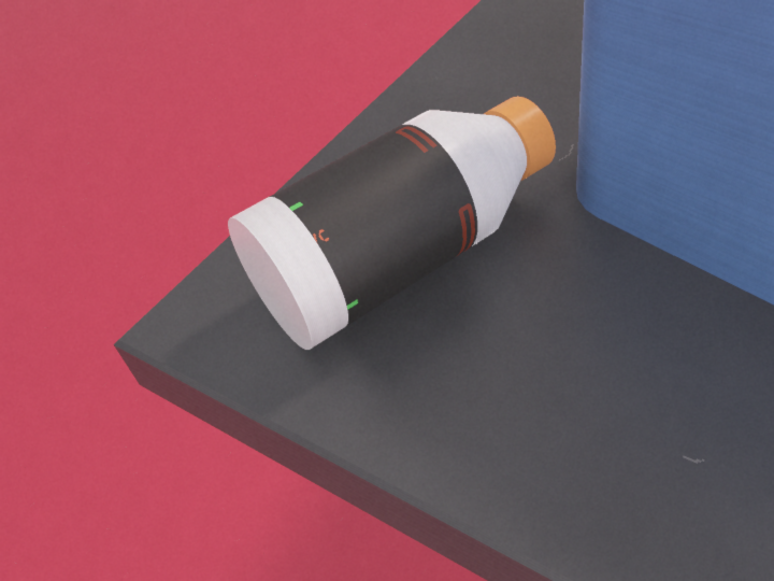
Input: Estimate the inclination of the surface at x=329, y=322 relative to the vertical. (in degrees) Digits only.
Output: 10
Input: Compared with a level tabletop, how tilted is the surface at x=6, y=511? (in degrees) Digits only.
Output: 0
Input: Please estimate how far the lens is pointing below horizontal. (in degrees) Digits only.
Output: 45
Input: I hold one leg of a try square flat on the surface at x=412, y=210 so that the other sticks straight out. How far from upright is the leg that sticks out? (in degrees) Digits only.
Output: 53
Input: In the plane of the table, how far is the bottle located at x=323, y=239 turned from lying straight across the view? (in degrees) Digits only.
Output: 36
